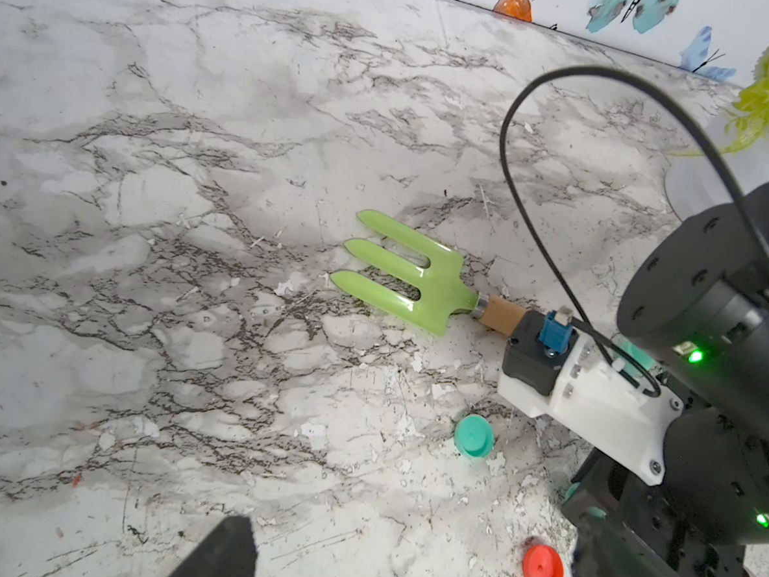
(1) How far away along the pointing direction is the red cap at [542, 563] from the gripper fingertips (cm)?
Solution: Close to 12 centimetres.
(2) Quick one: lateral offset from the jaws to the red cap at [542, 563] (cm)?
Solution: 9 centimetres right to line up with the red cap at [542, 563].
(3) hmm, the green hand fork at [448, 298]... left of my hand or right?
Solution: My answer: right.
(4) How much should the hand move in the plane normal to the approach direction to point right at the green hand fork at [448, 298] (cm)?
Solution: To center the green hand fork at [448, 298] on the tool axis, the gripper moves 3 centimetres right and 7 centimetres down.
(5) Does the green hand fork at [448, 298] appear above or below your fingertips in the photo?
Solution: The green hand fork at [448, 298] appears above the fingertips in the photo.
